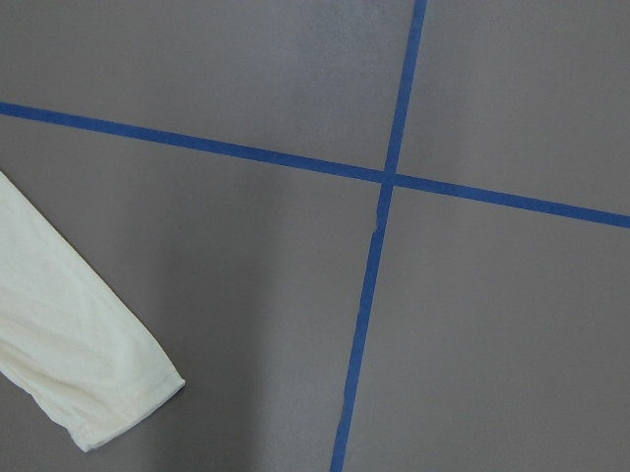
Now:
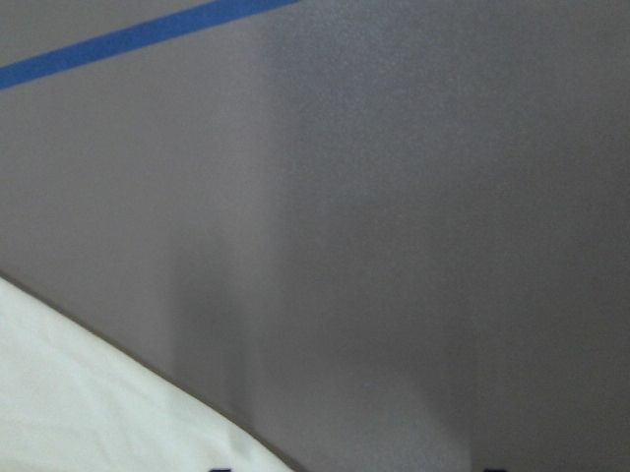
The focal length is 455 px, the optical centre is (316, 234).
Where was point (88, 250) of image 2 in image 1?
[103, 229]
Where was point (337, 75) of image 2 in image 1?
[253, 199]
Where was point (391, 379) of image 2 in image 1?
[227, 336]
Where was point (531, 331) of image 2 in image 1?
[290, 334]
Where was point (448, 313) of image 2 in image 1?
[261, 316]
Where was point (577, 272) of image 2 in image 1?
[315, 317]
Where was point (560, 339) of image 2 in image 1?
[299, 341]
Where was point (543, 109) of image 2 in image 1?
[328, 249]
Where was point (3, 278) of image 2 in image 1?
[49, 225]
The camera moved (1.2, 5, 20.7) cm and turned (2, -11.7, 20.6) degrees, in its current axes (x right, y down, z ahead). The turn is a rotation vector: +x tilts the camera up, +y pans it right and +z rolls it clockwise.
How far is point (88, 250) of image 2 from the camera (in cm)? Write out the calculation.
In image 1: (103, 229)
Lens distortion: small
Without the rotation = (103, 229) rotated by (-2, 11.7, -20.6) degrees = (219, 299)
Disparity in x = 219 - 88 = 131 px
Pixels from centre = 219 - 316 = -97 px
Depth = (focal length × move right - pixels from centre × move ahead) / disparity = (455 × 1.2 - (-97) × 20.7) / 131 = (546 - (-2007.9)) / 131 = 2553.9 / 131 = 19.5 cm
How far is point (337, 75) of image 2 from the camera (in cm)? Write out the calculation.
In image 1: (253, 199)
Lens distortion: small
Without the rotation = (253, 199) rotated by (-2, 11.7, -20.6) degrees = (339, 223)
Disparity in y = 223 - 75 = 148 px
Pixels from centre = 223 - 234 = -11 px
Depth = (focal length × move down - pixels from centre × move ahead) / disparity = (455 × 5 - (-11) × 20.7) / 148 = (2275 - (-227.7)) / 148 = 2502.7 / 148 = 16.9 cm
